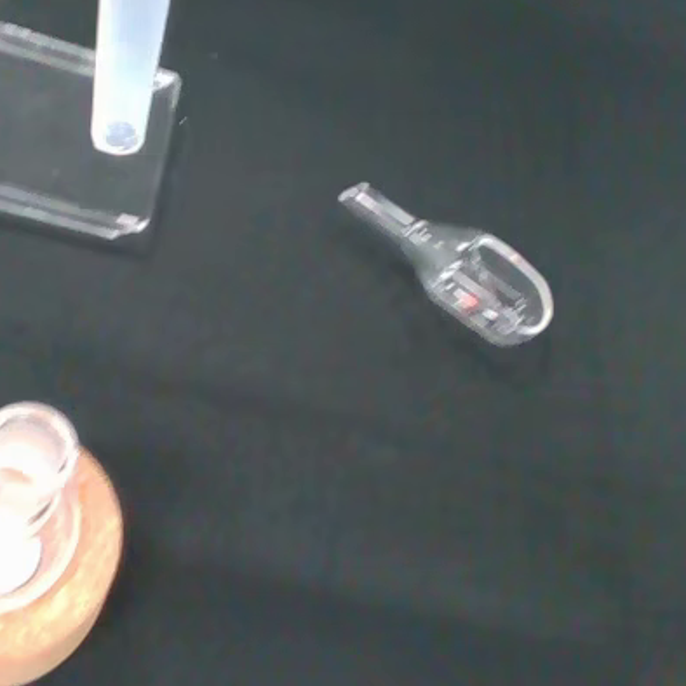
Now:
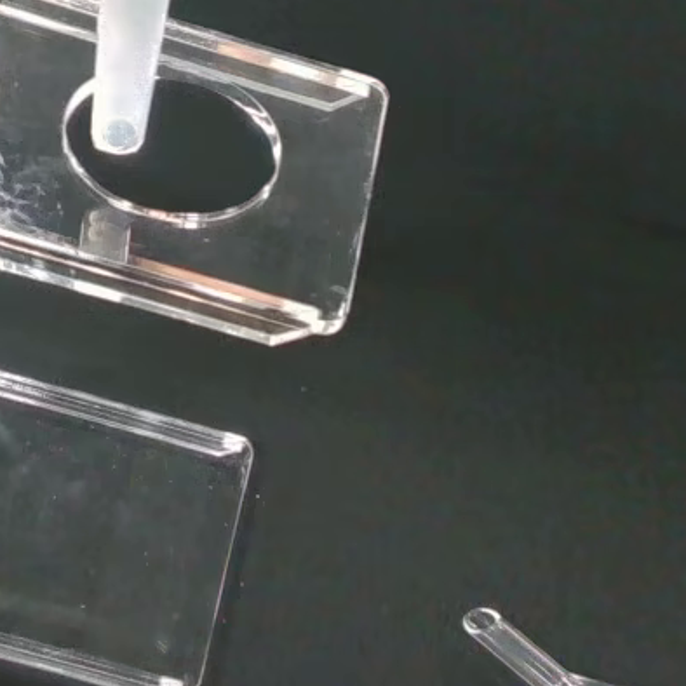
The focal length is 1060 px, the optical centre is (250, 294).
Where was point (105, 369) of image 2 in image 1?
[56, 26]
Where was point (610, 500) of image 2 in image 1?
[452, 133]
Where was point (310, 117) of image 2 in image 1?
out of view
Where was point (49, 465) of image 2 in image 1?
[19, 85]
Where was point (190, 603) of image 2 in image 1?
[137, 178]
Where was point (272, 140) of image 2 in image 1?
out of view
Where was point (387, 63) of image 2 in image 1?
out of view
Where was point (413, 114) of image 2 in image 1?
out of view
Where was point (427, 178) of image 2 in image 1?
out of view
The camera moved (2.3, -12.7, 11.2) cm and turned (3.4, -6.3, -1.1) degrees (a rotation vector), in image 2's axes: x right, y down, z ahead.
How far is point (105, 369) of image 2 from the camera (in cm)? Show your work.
Match in image 1: (56, 26)
Lens distortion: small
Corrected for the turn = (56, 26) rotated by (-3.4, 6.3, 1.1) degrees = (181, 93)
Disparity in y = 93 - 369 = -276 px
Pixels from centre = 93 - 294 = -201 px
Depth = (focal length · move down - pixels from centre · move ahead) / disparity = (1060 · (-12.7) - (-201) · 11.2) / (-276) = (-13462 - (-2251.2)) / (-276) = -11210.8 / (-276) = 40.6 cm
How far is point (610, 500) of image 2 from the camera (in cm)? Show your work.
Match in image 1: (452, 133)
Lens distortion: small
Corrected for the turn = (452, 133) rotated by (-3.4, 6.3, 1.1) degrees = (577, 198)
Disparity in y = 198 - 500 = -302 px
Pixels from centre = 198 - 294 = -96 px
Depth = (focal length · move down - pixels from centre · move ahead) / disparity = (1060 · (-12.7) - (-96) · 11.2) / (-302) = (-13462 - (-1075.2)) / (-302) = -12386.8 / (-302) = 41.0 cm
